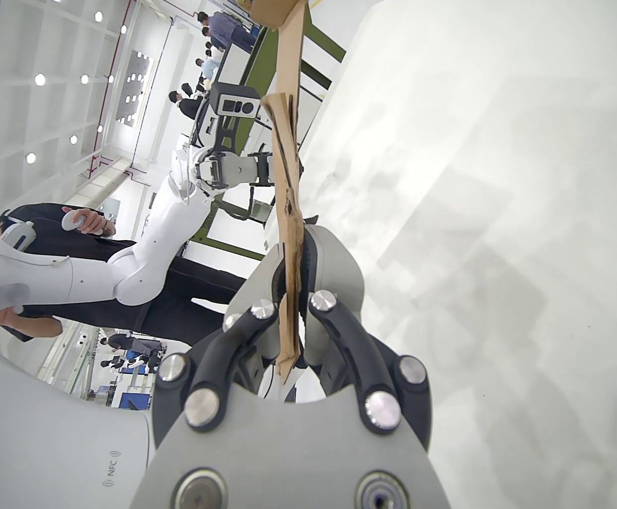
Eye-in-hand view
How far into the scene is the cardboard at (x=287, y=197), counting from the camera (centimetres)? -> 10.7 cm
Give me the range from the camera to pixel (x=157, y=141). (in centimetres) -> 541.6 cm
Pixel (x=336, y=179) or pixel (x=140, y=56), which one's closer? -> Pixel (x=336, y=179)
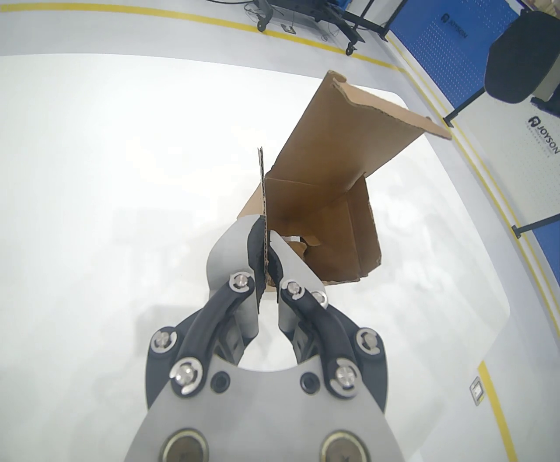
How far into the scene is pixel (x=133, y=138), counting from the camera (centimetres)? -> 22.4 cm
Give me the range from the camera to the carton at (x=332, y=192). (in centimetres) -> 16.8 cm
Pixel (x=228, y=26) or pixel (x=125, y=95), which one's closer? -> Pixel (x=125, y=95)
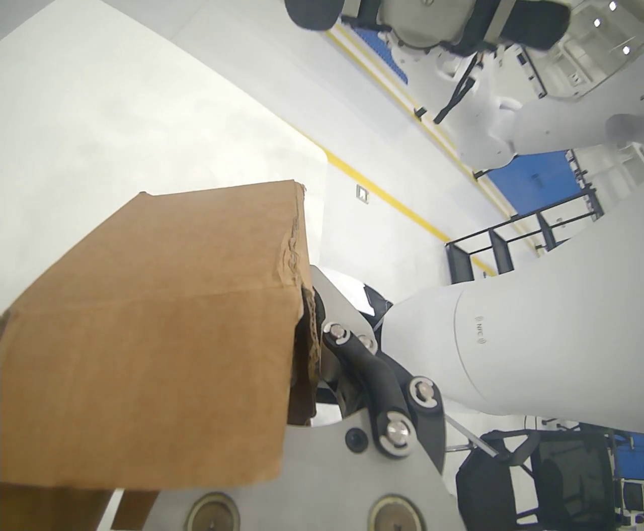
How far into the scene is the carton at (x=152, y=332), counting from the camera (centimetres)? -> 5.7 cm
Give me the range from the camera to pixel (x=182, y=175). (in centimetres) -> 38.6 cm
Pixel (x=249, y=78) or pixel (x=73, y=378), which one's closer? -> Pixel (x=73, y=378)
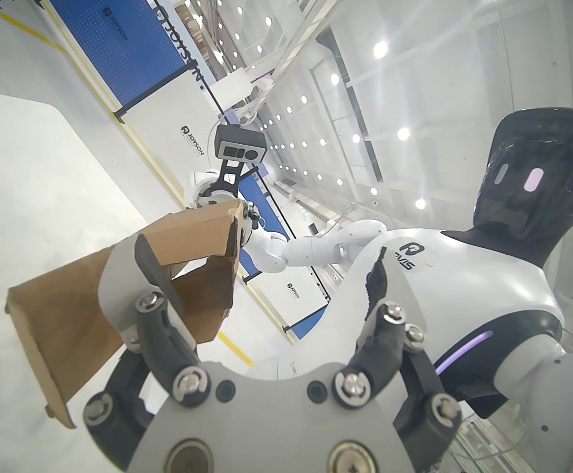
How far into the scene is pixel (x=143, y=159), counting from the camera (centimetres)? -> 261.0 cm
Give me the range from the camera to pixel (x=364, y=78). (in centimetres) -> 423.3 cm
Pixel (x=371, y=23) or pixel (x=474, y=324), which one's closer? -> Pixel (x=474, y=324)
